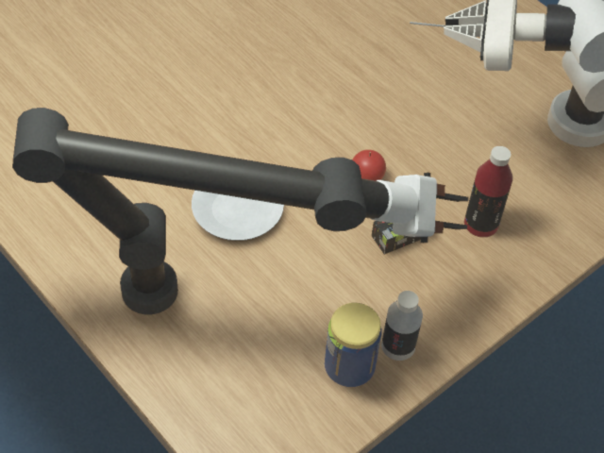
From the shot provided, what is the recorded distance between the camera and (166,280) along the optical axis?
166.5cm

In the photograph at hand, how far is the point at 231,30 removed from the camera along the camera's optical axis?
6.771 ft

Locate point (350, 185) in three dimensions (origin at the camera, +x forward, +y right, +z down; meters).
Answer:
(1.392, 0.063, -0.053)

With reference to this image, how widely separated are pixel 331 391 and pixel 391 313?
0.148 meters

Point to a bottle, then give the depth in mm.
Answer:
(489,193), 1696 mm

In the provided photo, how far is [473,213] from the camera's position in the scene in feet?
5.749

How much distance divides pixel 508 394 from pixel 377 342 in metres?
0.971

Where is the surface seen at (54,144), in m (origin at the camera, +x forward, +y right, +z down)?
(1.374, -0.316, -0.104)

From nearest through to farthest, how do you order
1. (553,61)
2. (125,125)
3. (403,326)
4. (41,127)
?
(41,127) < (403,326) < (125,125) < (553,61)

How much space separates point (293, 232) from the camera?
1775 millimetres

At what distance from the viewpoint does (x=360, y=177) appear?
141.8cm

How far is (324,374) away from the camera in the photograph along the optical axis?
161.5cm

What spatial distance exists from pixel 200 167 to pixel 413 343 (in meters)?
0.446

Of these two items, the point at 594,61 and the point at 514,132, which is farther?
the point at 514,132

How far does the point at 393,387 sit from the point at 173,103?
67.9 cm

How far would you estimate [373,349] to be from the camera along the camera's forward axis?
153.1 centimetres

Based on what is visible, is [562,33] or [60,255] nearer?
[562,33]

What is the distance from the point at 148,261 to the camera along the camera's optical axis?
1565 mm
